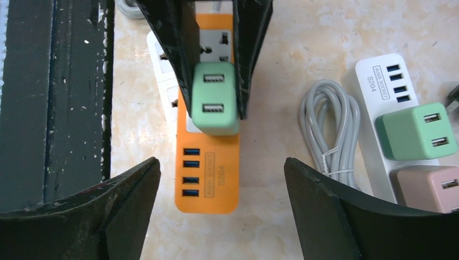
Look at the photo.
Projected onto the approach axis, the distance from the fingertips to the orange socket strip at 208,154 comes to 20 mm.
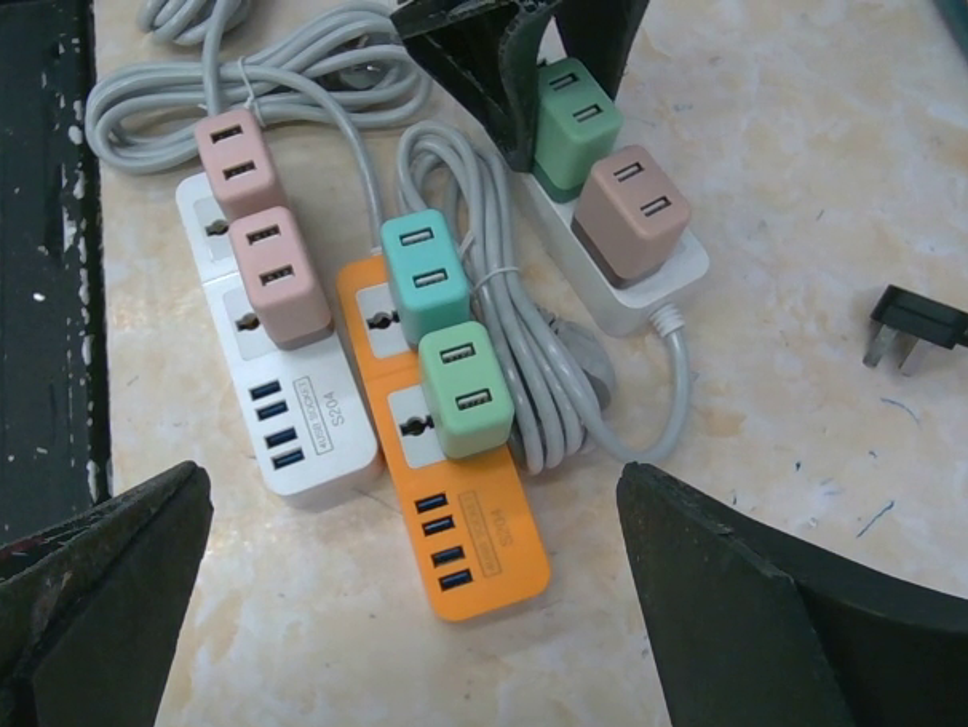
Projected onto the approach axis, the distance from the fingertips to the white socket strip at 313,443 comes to 84 mm.
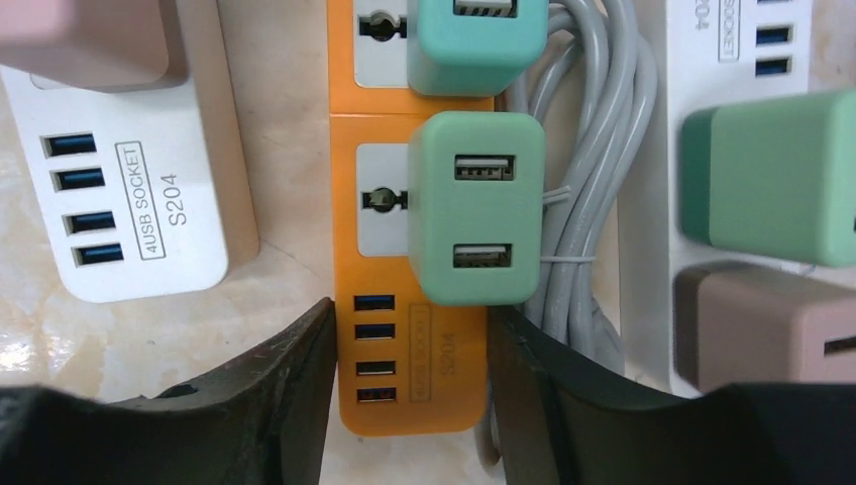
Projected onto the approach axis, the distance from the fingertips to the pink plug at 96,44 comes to 5 mm.
